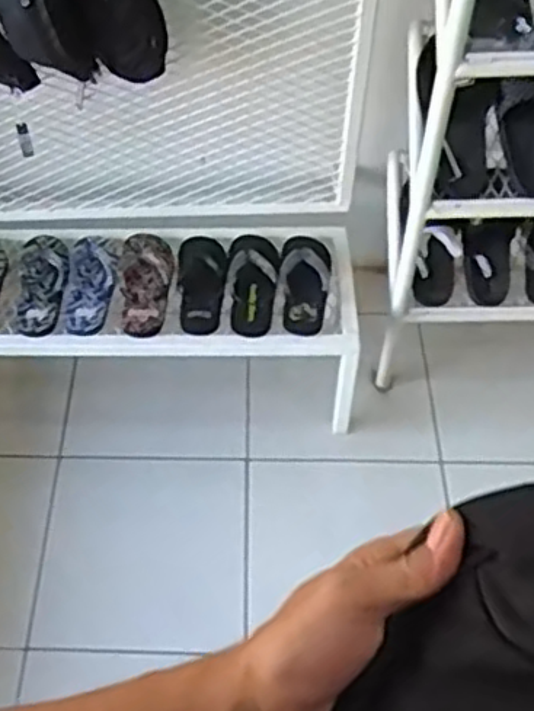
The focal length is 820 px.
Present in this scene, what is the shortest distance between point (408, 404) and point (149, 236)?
70.1 centimetres

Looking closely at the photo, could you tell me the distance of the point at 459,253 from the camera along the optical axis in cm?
163.5

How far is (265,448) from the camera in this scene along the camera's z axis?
176.4cm

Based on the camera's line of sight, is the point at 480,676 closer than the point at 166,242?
Yes

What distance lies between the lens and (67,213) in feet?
5.56

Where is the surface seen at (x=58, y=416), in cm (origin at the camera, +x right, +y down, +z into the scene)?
(-44.4, 13.0, 172.1)

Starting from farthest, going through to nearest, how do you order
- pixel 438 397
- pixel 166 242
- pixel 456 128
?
pixel 438 397 → pixel 166 242 → pixel 456 128

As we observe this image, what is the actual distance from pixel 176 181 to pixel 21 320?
425mm

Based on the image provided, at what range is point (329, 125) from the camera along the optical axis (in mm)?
1582

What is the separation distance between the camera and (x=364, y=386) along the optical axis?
1.85 metres

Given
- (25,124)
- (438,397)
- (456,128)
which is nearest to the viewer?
(456,128)

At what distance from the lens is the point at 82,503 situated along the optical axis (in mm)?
1676

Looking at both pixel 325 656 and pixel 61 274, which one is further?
pixel 61 274

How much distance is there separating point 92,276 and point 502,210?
0.78 meters

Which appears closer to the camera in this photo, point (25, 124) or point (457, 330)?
point (25, 124)

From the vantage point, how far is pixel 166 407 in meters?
1.71

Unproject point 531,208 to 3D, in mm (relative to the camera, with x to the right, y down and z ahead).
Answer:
(462, -259, 1481)

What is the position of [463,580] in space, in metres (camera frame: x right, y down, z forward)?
(0.085, 0.099, 0.373)

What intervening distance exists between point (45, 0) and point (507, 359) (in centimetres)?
122.1

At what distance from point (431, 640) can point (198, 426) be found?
1.39 metres

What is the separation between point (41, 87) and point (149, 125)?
22.1 cm

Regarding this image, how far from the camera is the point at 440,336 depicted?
73.10 inches

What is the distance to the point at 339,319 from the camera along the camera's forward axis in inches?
62.62
